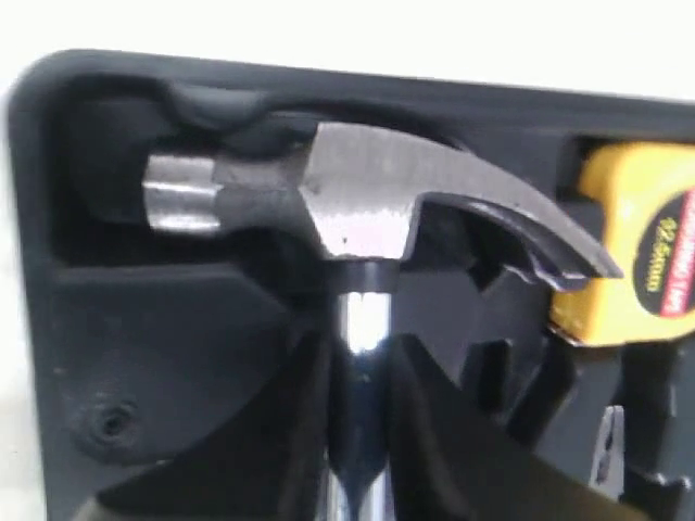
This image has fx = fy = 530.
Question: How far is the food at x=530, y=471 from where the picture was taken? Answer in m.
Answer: I can't spot any food.

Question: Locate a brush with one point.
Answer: This image doesn't seem to have a brush in it.

